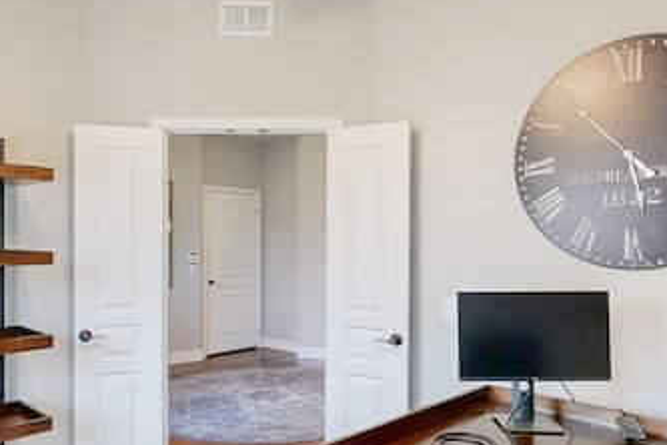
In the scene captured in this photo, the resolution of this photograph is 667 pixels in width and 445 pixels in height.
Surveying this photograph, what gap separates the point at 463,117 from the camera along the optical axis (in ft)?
9.96

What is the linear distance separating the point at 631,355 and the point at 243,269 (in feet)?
17.5

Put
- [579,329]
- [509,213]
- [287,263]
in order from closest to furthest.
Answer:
[579,329], [509,213], [287,263]

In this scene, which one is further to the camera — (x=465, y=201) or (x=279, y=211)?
(x=279, y=211)

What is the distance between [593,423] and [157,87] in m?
2.77

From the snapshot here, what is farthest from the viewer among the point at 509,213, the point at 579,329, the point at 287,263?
the point at 287,263

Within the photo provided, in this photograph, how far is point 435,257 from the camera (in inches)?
123

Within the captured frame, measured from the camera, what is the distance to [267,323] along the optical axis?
24.2 feet

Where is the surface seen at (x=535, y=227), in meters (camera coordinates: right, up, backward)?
(0.94, -0.03, -2.74)

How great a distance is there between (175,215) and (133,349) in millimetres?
3458

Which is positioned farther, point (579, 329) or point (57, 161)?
point (57, 161)

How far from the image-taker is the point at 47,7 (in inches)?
120

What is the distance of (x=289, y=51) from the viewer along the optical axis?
10.9 ft

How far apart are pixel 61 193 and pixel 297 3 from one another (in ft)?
5.77

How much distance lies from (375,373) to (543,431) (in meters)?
1.17

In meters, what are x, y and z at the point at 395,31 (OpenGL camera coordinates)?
(0.34, 1.10, -3.31)

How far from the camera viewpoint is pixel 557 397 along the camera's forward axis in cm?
255

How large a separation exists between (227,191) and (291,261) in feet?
3.98

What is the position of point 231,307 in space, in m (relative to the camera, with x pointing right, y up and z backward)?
(-1.34, -1.10, -7.05)

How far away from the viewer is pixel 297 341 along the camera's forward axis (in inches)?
277

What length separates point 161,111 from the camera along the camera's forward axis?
10.6 feet

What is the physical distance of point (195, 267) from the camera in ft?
21.7
